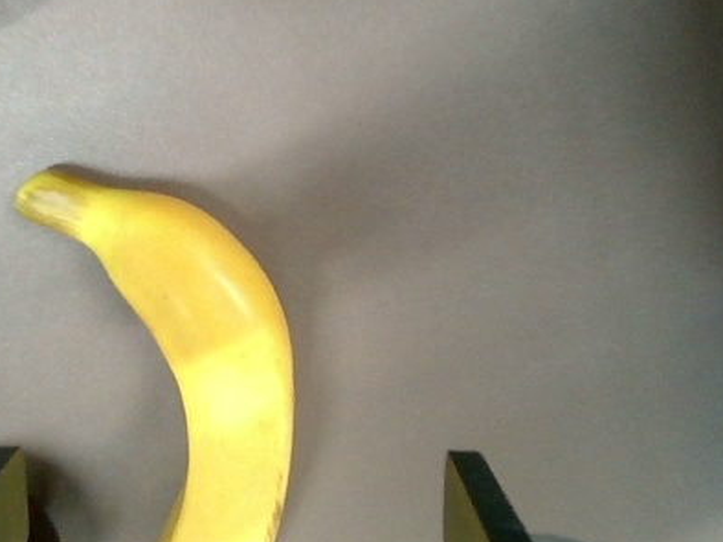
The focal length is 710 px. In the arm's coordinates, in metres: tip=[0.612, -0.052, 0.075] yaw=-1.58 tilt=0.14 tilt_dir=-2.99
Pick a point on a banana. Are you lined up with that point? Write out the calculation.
Banana: at (210, 397)
Spot straight below the gripper: (240, 392)
Error right in the image: about -0.009 m
Error up in the image: about -0.001 m
Image right, in the arm's axes = (cos(yaw), sin(yaw)) = (cos(-1.58), sin(-1.58)) = (-0.009, -1.000)
Image up, in the arm's axes = (-sin(yaw), cos(yaw)) = (1.000, -0.009)
Move = error right * image right + error up * image up = -0.009 * (-0.009, -1.000) + (-0.001) * (1.000, -0.009) = (-0.001, 0.009) m
New position = tip + move = (0.612, -0.052) + (-0.001, 0.009) = (0.611, -0.043) m
Length of the move = sqrt((-0.001)^2 + 0.009^2) = 0.009 m
Lined up (within 0.02 m)? 0.009 < 0.02, so yes
